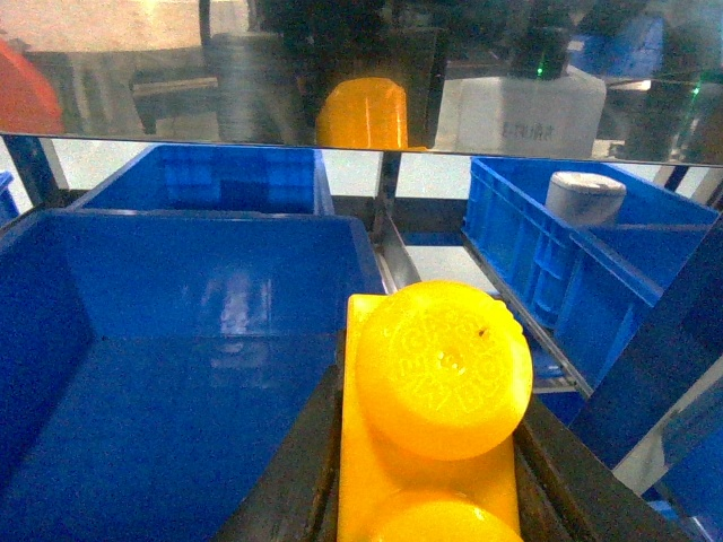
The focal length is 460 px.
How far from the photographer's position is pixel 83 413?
18.61 inches

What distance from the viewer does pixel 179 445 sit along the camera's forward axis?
17.81 inches

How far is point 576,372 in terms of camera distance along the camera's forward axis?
24.61 inches

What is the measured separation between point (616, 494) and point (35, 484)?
1.644 ft

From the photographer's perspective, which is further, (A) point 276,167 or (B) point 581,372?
(A) point 276,167

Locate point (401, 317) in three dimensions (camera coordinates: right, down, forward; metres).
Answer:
(0.005, 0.006, 0.073)

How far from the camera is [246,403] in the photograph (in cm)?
50.5

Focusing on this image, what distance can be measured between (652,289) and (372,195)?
646 mm

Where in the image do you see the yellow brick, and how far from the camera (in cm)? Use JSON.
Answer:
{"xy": [436, 418], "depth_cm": 6.7}

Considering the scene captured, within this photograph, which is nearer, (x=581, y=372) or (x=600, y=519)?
(x=600, y=519)

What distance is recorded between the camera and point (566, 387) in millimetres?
642

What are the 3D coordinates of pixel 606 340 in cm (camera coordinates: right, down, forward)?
(28.2, 7.2, 54.6)

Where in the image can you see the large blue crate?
(137, 225)

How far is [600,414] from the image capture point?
250 mm

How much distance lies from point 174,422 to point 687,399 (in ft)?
1.484

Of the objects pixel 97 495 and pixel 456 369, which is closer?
pixel 456 369

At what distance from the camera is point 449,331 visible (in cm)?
7.1

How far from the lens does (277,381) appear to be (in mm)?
536

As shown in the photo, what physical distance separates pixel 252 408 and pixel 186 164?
0.606 m
